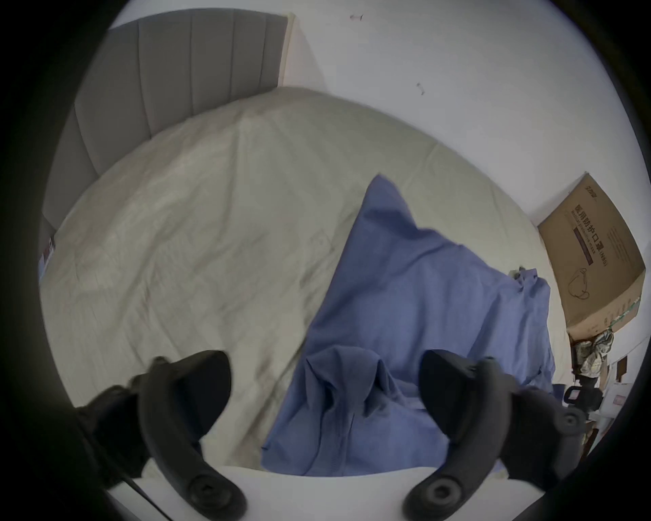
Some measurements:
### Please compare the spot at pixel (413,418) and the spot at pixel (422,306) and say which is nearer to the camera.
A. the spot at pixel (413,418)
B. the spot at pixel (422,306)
A

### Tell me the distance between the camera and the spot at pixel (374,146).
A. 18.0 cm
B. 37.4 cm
B

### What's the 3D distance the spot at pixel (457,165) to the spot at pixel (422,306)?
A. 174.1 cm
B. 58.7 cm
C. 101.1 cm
B

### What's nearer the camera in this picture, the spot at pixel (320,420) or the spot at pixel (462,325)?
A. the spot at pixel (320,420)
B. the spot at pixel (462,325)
A

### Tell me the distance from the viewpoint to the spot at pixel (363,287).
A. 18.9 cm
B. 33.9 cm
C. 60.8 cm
A

